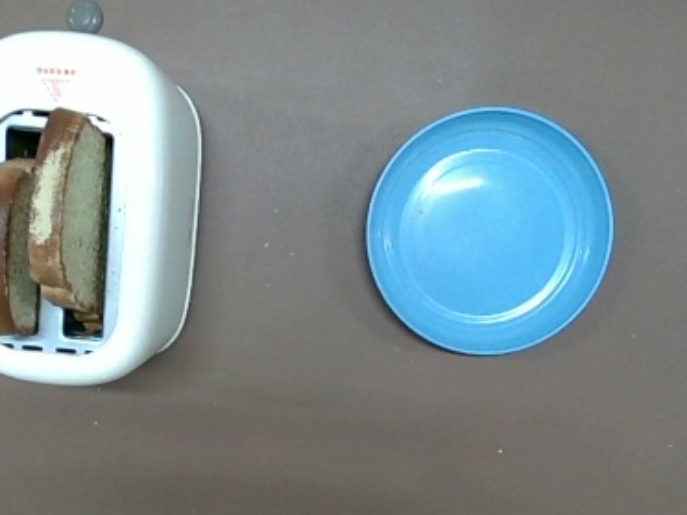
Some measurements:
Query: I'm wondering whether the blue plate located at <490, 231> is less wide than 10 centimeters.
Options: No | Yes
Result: No
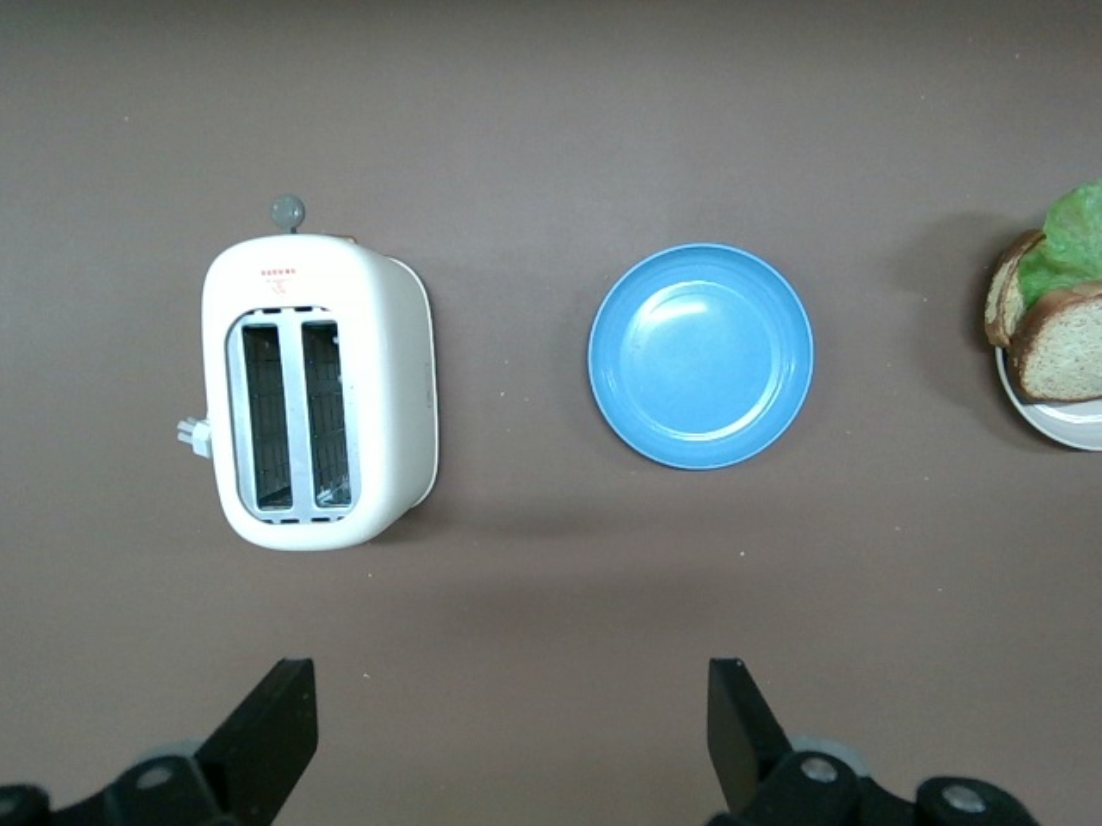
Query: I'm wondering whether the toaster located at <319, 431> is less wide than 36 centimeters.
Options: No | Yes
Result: Yes
